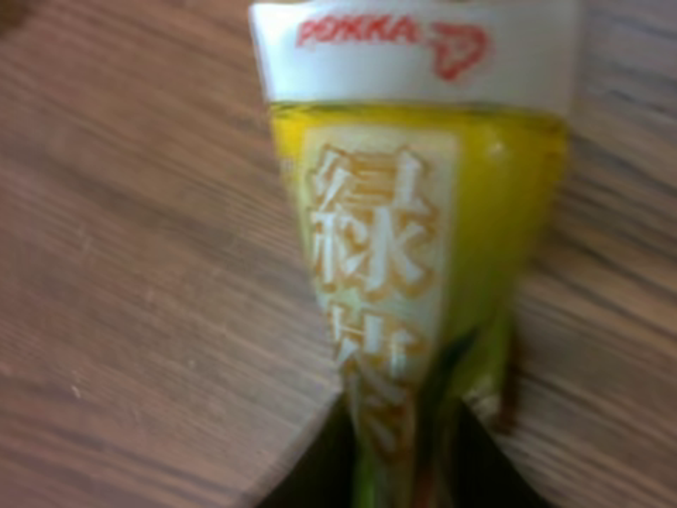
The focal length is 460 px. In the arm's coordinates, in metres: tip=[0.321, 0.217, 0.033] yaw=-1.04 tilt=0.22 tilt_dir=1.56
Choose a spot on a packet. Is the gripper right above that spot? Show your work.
Packet: at (416, 86)
Where the gripper would land: (401, 420)
Error right in the image ≈ 0.000 m
Error up in the image ≈ 0.065 m
Image right, in the arm's axes = (cos(yaw), sin(yaw)) = (cos(-1.04), sin(-1.04)) = (0.506, -0.862)
Image up, in the arm's axes = (-sin(yaw), cos(yaw)) = (0.862, 0.506)
Move = error right * image right + error up * image up = 0.000 * (0.506, -0.862) + 0.065 * (0.862, 0.506) = (0.056, 0.033) m
Target = tip + move = (0.321, 0.217) + (0.056, 0.033) = (0.377, 0.250) m
Distance to move = sqrt(0.056^2 + 0.033^2) = 0.065 m
Lined up (within 0.02 m)? 0.065 >= 0.02, so no
